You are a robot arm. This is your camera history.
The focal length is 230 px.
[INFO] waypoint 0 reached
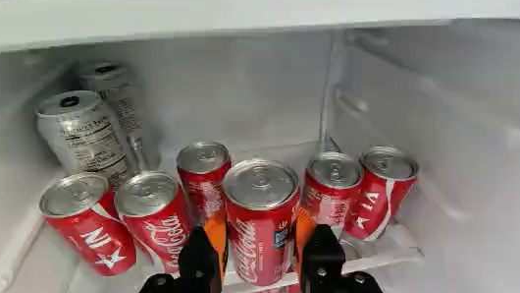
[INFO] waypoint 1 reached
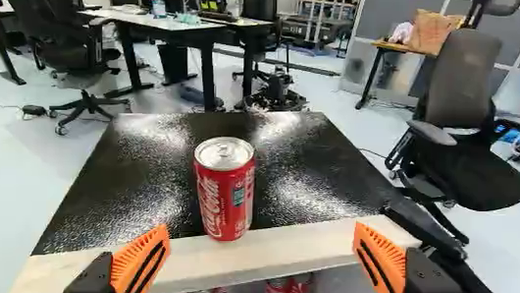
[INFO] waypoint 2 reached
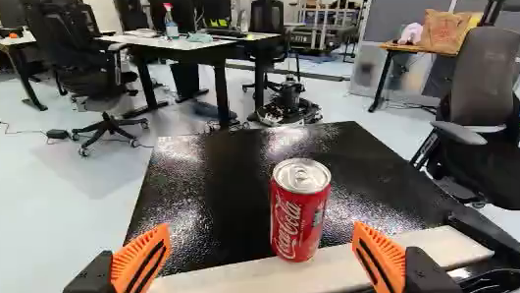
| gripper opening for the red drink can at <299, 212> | 5.3 cm |
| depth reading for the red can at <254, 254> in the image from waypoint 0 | 17.7 cm |
